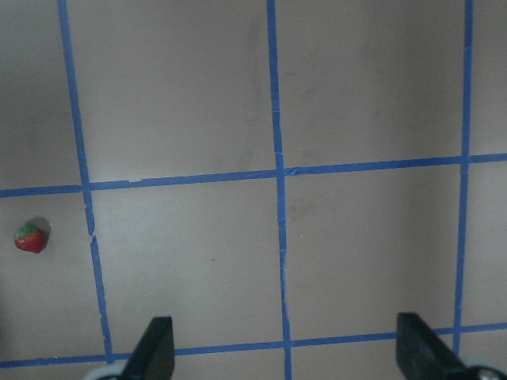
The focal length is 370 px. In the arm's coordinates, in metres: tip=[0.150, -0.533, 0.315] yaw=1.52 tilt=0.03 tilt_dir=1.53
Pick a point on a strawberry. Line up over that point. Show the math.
Strawberry: pixel (28, 239)
Where the gripper would land: (258, 211)
Gap right in the image ≈ -0.280 m
Gap up in the image ≈ -0.024 m
Image right, in the arm's axes = (cos(yaw), sin(yaw)) = (cos(1.52), sin(1.52)) = (0.051, 0.999)
Image up, in the arm's axes = (-sin(yaw), cos(yaw)) = (-0.999, 0.051)
Move = gap right × image right + gap up × image up = -0.280 × (0.051, 0.999) + (-0.024) × (-0.999, 0.051) = (0.010, -0.281) m
Target = tip + move = (0.150, -0.533) + (0.010, -0.281) = (0.160, -0.814) m
Length of the move = √(0.010² + (-0.281)²) = 0.281 m
Lined up before moving (within 0.02 m)? 0.281 ≥ 0.02, so no
